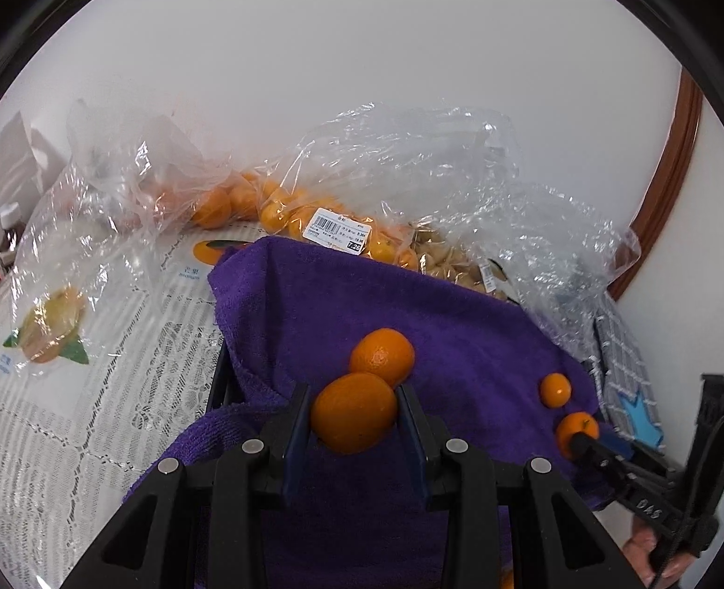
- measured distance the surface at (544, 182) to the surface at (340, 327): 16.5 inches
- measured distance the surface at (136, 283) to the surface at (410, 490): 9.0 inches
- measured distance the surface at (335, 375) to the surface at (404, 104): 12.7 inches
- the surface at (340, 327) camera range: 7.9 inches
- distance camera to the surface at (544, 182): 14.8 inches
